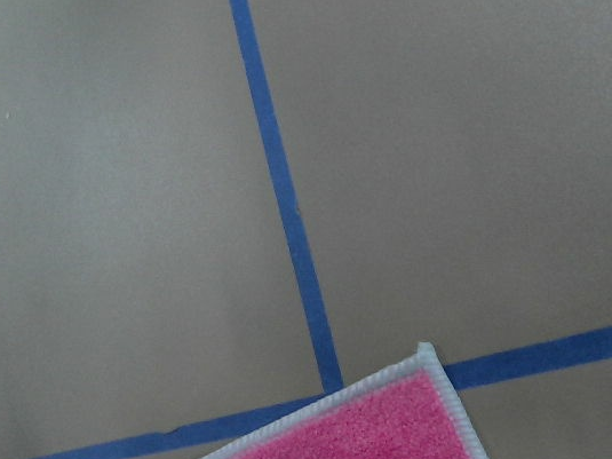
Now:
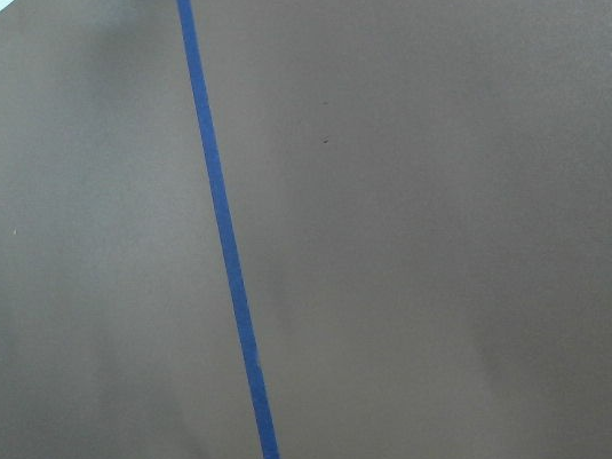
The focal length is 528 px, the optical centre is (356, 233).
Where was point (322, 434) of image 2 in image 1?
[381, 283]
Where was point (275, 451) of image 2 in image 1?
[321, 312]
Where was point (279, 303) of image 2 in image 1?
[322, 137]
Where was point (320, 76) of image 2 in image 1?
out of view
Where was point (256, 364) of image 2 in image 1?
[296, 213]
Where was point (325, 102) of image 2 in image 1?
out of view
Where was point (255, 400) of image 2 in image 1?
[295, 255]
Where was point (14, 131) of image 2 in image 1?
[6, 3]
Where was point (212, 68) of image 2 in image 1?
out of view
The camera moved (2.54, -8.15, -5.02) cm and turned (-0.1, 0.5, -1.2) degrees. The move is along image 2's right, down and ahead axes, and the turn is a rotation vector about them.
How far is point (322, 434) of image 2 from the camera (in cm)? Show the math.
Match in image 1: (381, 283)
Lens distortion: small
Corrected for the turn = (381, 283) rotated by (0.1, -0.5, 1.2) degrees = (375, 283)
Parallax in y = 283 - 434 = -151 px
Pixels from centre = 283 - 233 = 50 px
Depth = (focal length * move down - pixels from centre * move ahead) / parallax = (528 * (-8.15) - 50 * (-5.02)) / (-151) = (-4303.2 - (-251)) / (-151) = -4052.2 / (-151) = 26.8 cm
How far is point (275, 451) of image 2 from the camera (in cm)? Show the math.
Match in image 1: (321, 312)
Lens distortion: small
Corrected for the turn = (321, 312) rotated by (0.1, -0.5, 1.2) degrees = (315, 310)
Parallax in y = 310 - 451 = -141 px
Pixels from centre = 310 - 233 = 77 px
Depth = (focal length * move down - pixels from centre * move ahead) / parallax = (528 * (-8.15) - 77 * (-5.02)) / (-141) = (-4303.2 - (-386.54)) / (-141) = -3916.66 / (-141) = 27.8 cm
